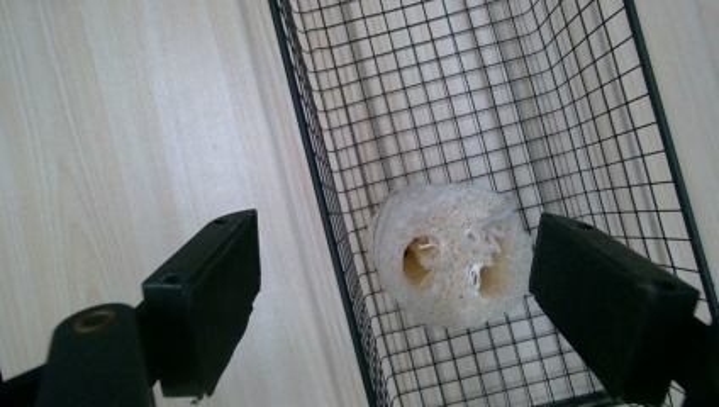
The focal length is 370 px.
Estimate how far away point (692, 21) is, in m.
0.226
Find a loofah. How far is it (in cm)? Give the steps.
Position in the image: (450, 255)
Edge pixels: (447, 183), (456, 330)
Size in pixels = √((456 - 447)² + (330 - 183)²) = 147 px
Real size ≈ 6.3 cm
Depth = focal length · real size / size in pixels = 370 · 6.3 / 147 = 15.9 cm
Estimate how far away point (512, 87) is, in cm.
23.0
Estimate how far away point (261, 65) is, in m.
0.237
